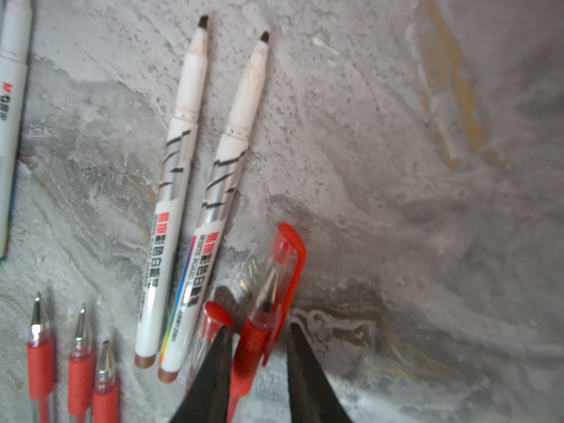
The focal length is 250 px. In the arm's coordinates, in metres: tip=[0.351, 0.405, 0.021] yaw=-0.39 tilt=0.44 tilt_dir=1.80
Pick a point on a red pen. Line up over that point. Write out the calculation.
Red pen: pixel (40, 346)
Going straight down, the gripper lands at: (262, 339)
Offset right in the image ≈ -0.113 m
Offset up in the image ≈ -0.022 m
Image right, in the arm's axes = (cos(yaw), sin(yaw)) = (cos(-0.39), sin(-0.39)) = (0.925, -0.380)
Image up, in the arm's axes = (-sin(yaw), cos(yaw)) = (0.380, 0.925)
Move = offset right × image right + offset up × image up = -0.113 × (0.925, -0.380) + (-0.022) × (0.380, 0.925) = (-0.113, 0.023) m
Goal = tip + move = (0.351, 0.405) + (-0.113, 0.023) = (0.238, 0.428) m
Length of the move = √((-0.113)² + 0.023²) = 0.115 m
Lined up to begin with (within 0.02 m)? 0.115 ≥ 0.02, so no
